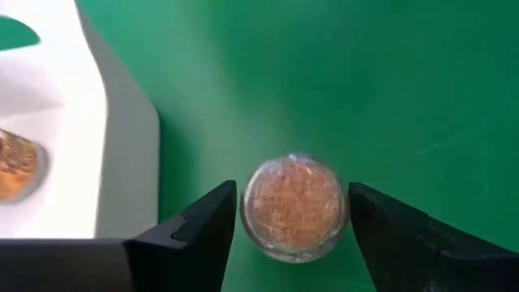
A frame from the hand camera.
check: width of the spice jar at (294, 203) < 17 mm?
no
